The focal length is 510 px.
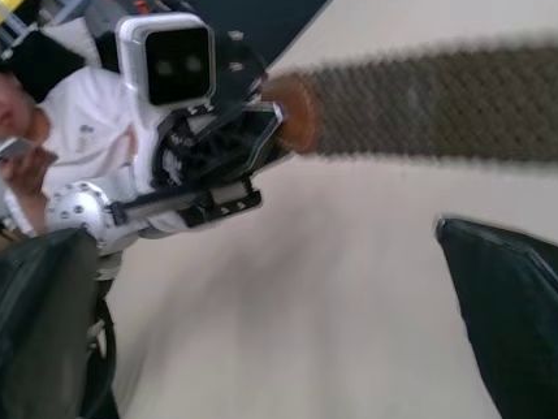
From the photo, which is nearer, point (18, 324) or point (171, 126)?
point (18, 324)

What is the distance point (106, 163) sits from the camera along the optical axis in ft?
3.298

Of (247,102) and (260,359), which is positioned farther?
(260,359)

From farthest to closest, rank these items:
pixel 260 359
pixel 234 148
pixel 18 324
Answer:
pixel 260 359
pixel 234 148
pixel 18 324

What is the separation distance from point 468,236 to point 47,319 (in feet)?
0.232

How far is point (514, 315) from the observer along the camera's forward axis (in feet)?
0.257

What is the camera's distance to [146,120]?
0.886ft

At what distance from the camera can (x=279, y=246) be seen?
0.445 m

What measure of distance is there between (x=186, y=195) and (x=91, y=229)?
0.298 feet

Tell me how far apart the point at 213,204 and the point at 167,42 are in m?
0.091

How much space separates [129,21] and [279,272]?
0.232 metres

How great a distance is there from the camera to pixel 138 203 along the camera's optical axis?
0.300 m

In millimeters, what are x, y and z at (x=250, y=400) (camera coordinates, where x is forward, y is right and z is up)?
(336, -20, -125)

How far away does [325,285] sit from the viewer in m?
0.364

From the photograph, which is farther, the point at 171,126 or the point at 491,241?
the point at 171,126

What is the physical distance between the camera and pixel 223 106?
27.2cm

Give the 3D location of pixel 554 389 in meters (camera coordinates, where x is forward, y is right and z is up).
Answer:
(0.070, 0.036, -0.024)

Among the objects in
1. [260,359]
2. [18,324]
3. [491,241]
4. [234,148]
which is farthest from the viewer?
[260,359]

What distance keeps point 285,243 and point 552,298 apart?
37.1 cm

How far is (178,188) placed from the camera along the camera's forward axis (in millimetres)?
286

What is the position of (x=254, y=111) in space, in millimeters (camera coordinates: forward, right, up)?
(259, -13, 50)

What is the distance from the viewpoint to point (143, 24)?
0.815 ft
